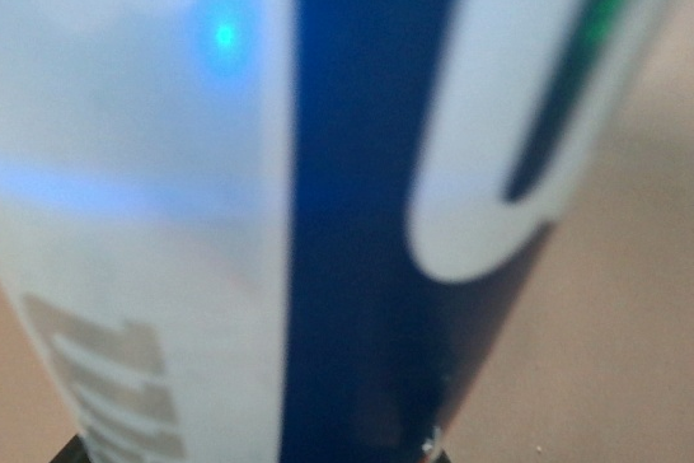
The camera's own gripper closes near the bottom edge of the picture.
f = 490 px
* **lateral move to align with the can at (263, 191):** right by 0.003 meters
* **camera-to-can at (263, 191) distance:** 0.129 meters
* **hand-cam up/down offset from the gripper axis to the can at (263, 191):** up by 0.085 meters
